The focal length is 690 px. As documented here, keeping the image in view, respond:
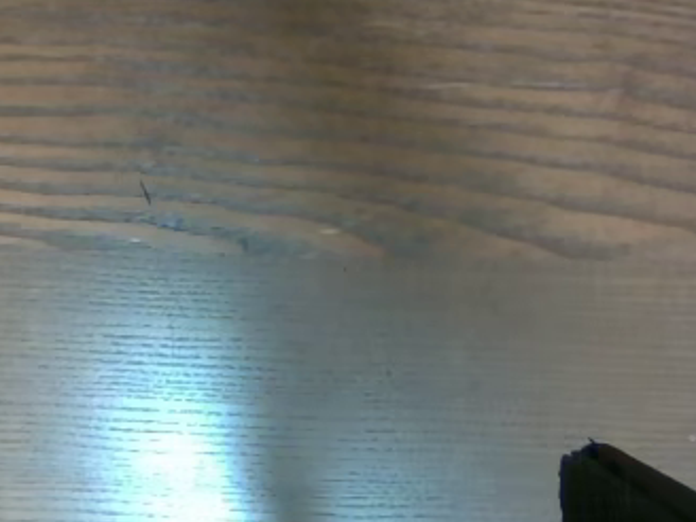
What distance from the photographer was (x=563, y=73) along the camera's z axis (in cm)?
29.8

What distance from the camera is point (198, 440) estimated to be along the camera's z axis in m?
0.30

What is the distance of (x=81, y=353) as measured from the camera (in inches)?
10.94

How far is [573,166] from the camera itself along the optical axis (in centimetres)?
30.7

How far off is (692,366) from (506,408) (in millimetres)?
87

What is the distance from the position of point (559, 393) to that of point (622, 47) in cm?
15.0

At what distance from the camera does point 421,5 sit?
27.9 cm

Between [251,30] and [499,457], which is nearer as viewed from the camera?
[251,30]

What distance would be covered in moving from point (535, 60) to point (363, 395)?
15.7 centimetres

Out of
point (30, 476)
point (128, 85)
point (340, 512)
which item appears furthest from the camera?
point (340, 512)

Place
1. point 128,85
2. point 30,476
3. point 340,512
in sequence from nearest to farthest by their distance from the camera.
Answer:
point 128,85
point 30,476
point 340,512

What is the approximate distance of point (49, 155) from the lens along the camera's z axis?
0.848 feet

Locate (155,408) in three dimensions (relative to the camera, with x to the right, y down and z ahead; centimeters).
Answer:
(-8.3, 6.4, 29.0)

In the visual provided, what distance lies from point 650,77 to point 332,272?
0.506ft

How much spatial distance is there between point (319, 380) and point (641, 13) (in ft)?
0.66

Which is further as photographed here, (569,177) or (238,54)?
(569,177)

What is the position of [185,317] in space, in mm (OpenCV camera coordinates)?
(-69, 24, 284)

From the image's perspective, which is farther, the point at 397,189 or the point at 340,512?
the point at 340,512

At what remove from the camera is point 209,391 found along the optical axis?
0.962 ft

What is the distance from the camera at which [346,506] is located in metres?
0.32

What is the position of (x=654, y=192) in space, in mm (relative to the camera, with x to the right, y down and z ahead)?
(128, -30, 318)

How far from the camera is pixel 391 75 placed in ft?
0.93

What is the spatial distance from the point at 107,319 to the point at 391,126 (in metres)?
0.14
